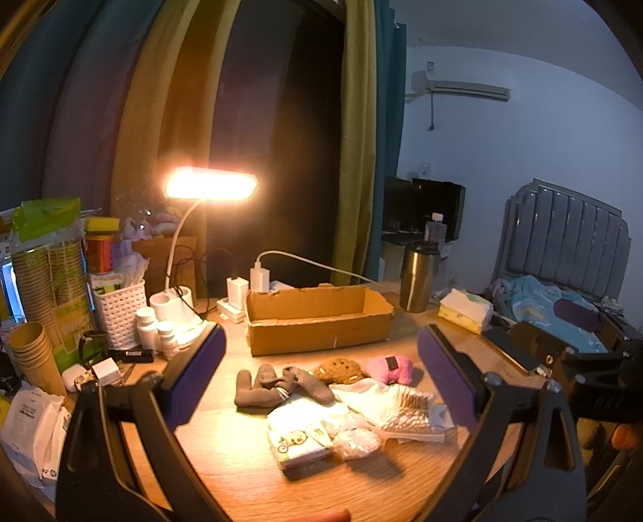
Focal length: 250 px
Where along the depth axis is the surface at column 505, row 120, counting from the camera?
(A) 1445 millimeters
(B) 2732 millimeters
(A)
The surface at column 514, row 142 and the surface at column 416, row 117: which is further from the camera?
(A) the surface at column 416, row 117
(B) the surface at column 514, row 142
(A)
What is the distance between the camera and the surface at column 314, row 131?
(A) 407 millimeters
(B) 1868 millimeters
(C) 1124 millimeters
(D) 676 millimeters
(C)
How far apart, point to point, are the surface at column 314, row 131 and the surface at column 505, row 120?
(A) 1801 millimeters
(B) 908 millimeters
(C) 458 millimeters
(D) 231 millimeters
(A)
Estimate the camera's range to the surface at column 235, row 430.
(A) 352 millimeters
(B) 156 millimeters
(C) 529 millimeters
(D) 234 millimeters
(D)
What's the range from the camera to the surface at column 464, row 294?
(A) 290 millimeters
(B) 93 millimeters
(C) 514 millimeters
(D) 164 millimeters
(C)
